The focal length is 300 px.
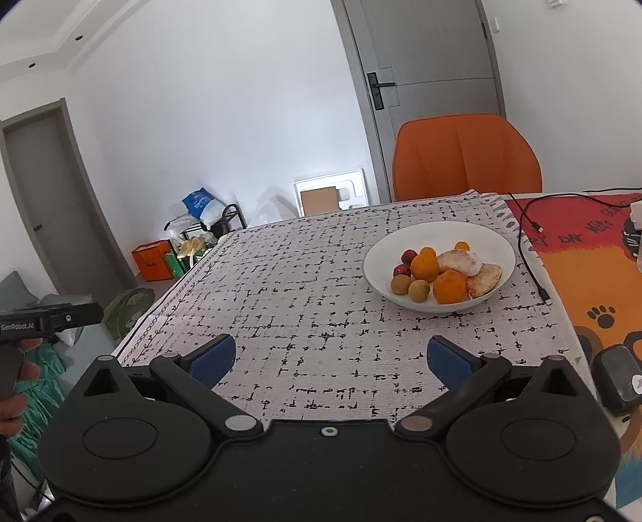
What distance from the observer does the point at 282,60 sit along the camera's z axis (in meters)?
1.52

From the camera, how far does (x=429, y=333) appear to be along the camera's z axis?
316 mm

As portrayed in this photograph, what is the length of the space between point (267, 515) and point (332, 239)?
548 mm

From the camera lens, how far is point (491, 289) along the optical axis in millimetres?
322

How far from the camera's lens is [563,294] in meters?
0.30

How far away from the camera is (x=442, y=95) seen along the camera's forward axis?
4.795 feet

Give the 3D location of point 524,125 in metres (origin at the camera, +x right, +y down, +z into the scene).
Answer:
(1.028, -0.731, 1.206)

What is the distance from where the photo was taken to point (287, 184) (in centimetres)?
196.7

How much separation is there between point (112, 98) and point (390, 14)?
222.7 cm

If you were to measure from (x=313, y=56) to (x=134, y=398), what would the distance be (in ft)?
6.29

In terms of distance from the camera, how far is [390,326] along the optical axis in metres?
0.34

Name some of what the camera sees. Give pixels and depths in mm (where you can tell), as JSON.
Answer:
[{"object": "black cable", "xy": [543, 294]}, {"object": "patterned tablecloth", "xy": [305, 289], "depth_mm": 456}, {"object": "white bowl", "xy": [494, 241], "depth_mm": 380}]

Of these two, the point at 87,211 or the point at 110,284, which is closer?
the point at 87,211

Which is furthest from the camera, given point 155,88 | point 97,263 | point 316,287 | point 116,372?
point 97,263

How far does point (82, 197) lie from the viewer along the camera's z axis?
6.611 ft

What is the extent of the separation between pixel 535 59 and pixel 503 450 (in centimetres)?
149.8

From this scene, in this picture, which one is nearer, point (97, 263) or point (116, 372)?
point (116, 372)

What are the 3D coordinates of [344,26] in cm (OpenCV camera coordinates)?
(9.3, -138.4, 133.6)
